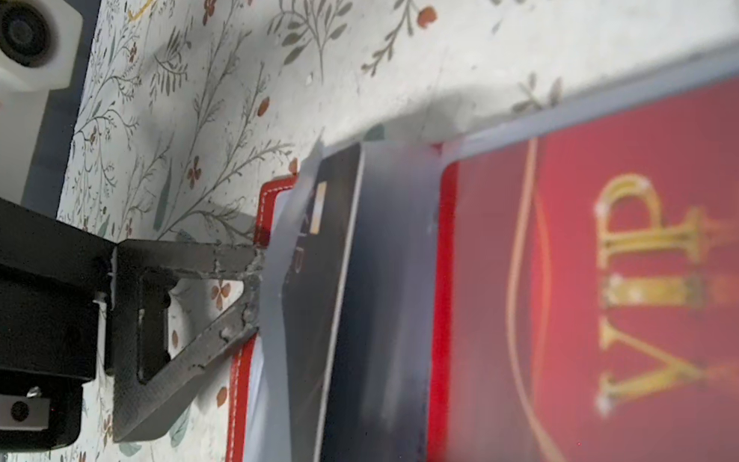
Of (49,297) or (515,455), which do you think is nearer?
(515,455)

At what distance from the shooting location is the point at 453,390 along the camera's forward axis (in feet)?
0.287

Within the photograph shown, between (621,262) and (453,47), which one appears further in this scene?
(453,47)

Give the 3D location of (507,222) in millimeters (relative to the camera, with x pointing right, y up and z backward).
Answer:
(22, 1, -85)

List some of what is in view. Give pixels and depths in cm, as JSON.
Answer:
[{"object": "red VIP card", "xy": [644, 350], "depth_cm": 6.8}]

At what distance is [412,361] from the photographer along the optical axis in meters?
0.097

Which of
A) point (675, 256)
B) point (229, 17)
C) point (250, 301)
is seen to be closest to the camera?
point (675, 256)

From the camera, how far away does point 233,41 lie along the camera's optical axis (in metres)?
0.208

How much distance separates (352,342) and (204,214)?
12.2cm

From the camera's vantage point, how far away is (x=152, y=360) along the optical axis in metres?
0.158

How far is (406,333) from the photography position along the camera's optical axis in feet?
0.327

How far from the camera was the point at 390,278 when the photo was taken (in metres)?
0.103

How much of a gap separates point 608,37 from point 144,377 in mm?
149

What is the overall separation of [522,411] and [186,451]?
14.5 cm

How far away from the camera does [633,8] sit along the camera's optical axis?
0.089m

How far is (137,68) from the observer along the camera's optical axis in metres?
0.315

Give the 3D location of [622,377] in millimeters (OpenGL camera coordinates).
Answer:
(33, -18, -69)

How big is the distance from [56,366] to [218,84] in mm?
124
